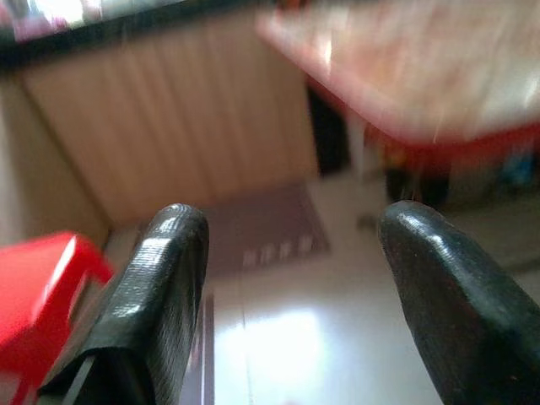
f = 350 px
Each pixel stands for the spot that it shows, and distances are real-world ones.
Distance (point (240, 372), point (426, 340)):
35 in
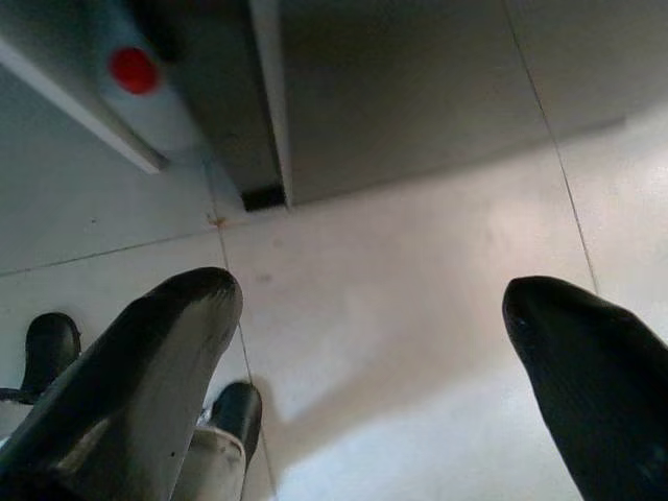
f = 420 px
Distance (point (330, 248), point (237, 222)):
6 in
